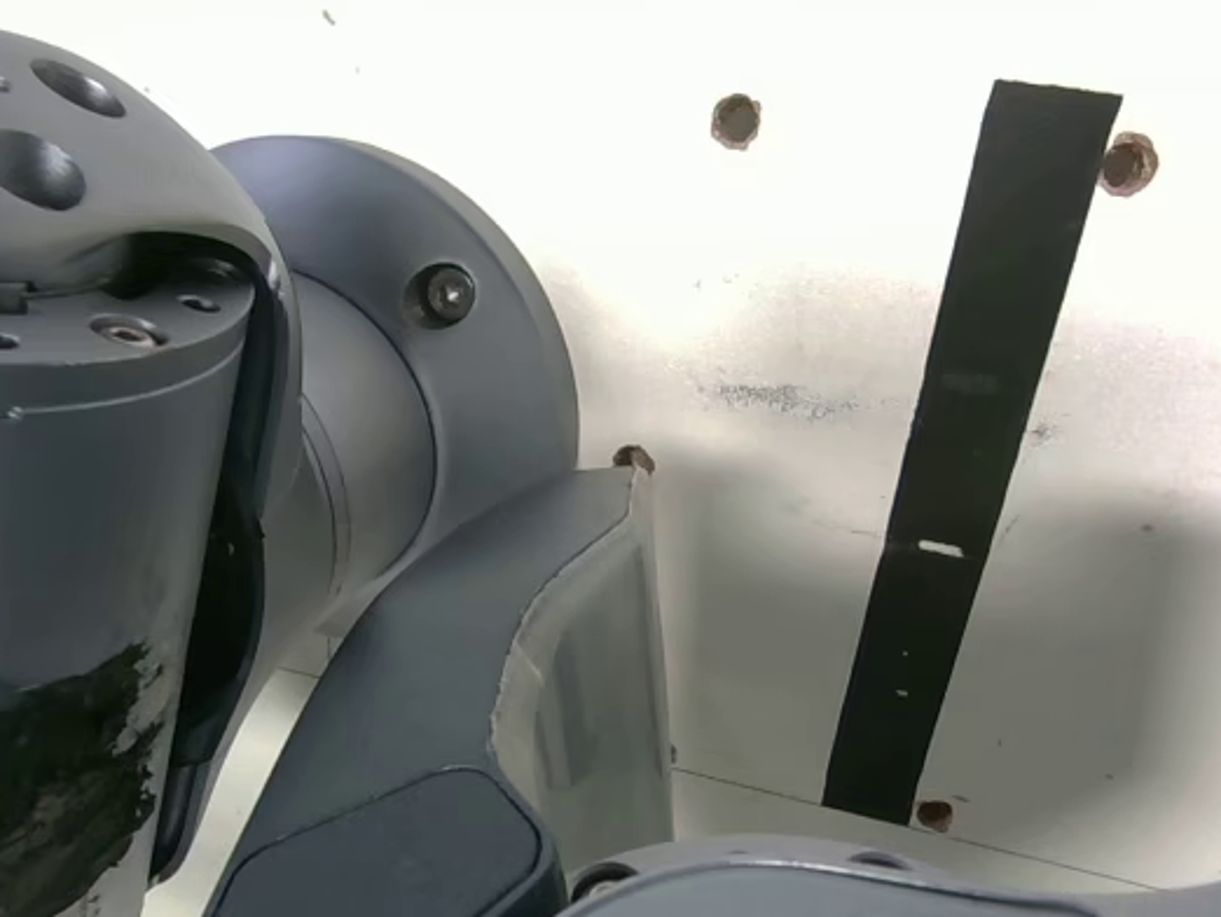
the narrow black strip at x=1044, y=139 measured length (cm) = 14.8
